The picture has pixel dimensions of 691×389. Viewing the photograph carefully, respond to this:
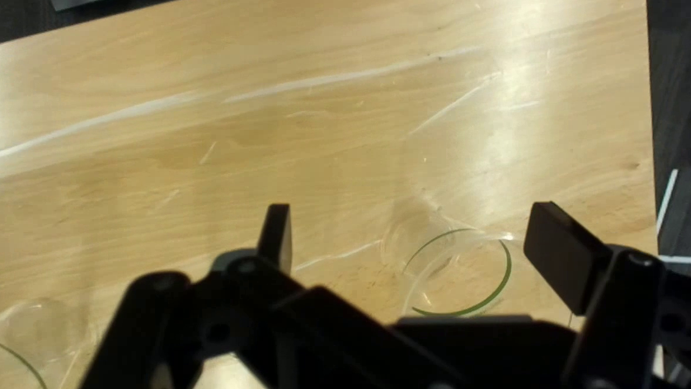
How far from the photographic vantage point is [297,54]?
0.978 ft

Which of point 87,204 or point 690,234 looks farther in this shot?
point 690,234

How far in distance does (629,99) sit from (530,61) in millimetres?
95

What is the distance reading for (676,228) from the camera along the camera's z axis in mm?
1427

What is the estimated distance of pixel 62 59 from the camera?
27.3 centimetres

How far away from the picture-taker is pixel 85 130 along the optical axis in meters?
0.280

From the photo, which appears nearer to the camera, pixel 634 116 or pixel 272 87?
pixel 272 87

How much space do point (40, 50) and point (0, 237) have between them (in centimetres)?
12.6

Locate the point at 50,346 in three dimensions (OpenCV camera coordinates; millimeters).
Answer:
(-209, 108, 303)

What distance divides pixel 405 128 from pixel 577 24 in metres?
0.152

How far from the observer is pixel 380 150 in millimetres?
325

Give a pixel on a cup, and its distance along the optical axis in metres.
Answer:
(4, 365), 0.302 metres

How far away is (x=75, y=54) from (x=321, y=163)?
0.564 ft

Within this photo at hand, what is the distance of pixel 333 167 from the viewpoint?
0.319m

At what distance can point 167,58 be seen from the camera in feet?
0.924

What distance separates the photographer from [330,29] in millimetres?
301

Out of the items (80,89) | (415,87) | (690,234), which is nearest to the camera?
(80,89)

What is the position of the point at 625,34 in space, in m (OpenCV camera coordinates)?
(0.216, -0.124, 0.336)
